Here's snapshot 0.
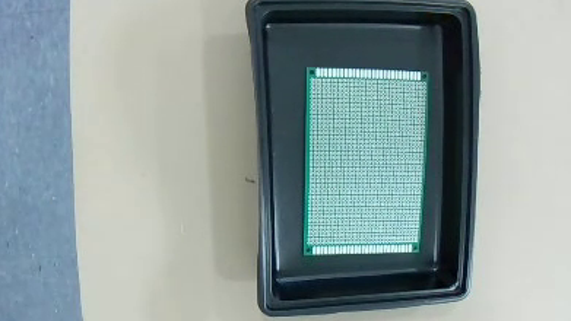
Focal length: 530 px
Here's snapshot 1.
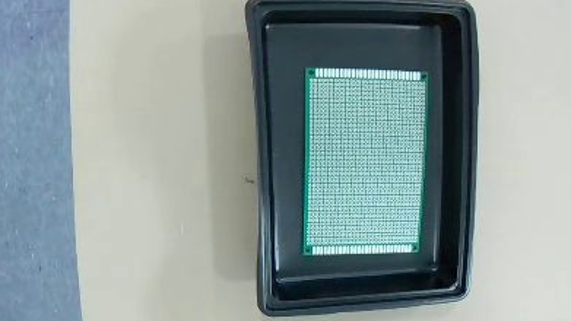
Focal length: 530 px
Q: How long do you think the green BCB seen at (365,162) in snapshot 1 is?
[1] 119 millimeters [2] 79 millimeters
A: [1] 119 millimeters
